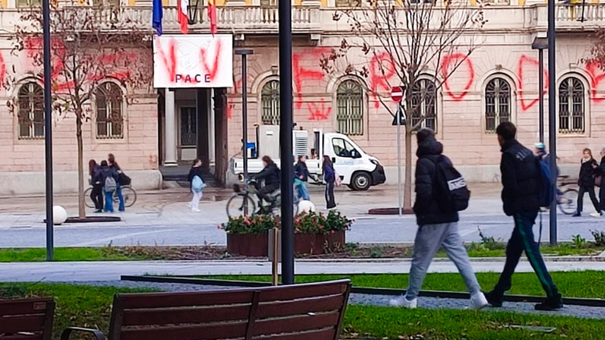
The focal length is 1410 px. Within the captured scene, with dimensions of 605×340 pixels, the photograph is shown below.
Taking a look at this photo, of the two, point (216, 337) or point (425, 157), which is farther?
point (425, 157)

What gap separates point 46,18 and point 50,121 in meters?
2.42

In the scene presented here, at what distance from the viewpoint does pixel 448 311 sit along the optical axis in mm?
14116

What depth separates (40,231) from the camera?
3304 cm

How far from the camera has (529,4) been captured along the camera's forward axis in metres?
49.8

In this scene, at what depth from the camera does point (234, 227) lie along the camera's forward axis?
23479 millimetres

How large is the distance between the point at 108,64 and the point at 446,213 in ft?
112

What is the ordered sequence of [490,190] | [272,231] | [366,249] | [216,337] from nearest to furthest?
[216,337]
[272,231]
[366,249]
[490,190]

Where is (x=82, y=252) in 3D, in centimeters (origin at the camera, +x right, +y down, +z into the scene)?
(-394, 148, 2517)

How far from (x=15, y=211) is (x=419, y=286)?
28471 millimetres

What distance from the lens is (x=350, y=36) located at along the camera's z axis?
49133 mm

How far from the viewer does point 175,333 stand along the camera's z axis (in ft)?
25.2

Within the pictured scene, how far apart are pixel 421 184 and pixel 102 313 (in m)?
3.36

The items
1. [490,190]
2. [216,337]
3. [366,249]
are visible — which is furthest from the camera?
[490,190]

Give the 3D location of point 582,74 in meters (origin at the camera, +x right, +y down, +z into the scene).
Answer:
(10.00, -3.40, 50.18)

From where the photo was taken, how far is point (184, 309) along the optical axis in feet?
25.0

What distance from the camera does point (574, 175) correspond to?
50.0 meters

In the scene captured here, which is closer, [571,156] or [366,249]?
[366,249]

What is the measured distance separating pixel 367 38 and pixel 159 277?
3105 cm

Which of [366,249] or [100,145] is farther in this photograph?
[100,145]

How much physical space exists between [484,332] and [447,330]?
1.22 ft

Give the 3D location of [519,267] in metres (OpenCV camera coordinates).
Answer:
(3.12, 1.39, 20.27)

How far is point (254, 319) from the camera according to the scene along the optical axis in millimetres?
7988
